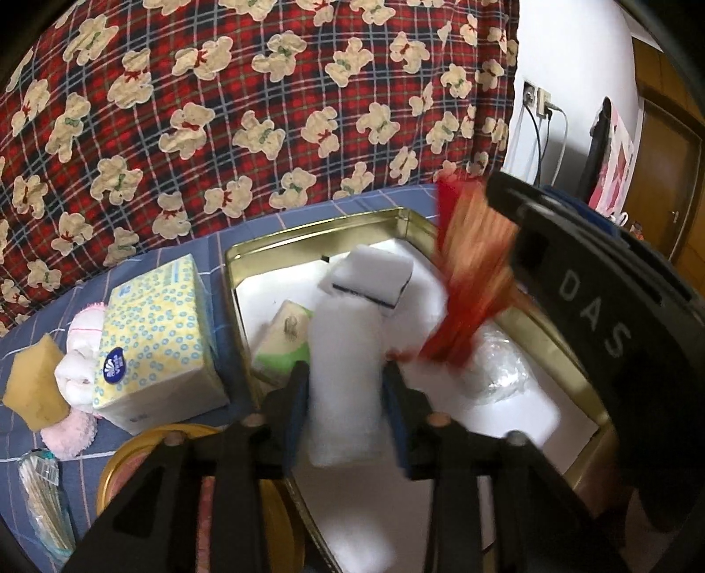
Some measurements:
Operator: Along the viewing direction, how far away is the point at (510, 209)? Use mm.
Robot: around 94 millimeters
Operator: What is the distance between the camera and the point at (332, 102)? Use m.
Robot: around 0.306 meters
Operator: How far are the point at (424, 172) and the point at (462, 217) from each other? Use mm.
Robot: around 396 millimeters
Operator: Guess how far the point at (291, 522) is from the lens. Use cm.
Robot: around 8.7 centimeters
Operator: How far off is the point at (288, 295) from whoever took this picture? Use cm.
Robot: around 23.7 centimeters
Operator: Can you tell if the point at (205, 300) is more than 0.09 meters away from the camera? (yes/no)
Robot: yes
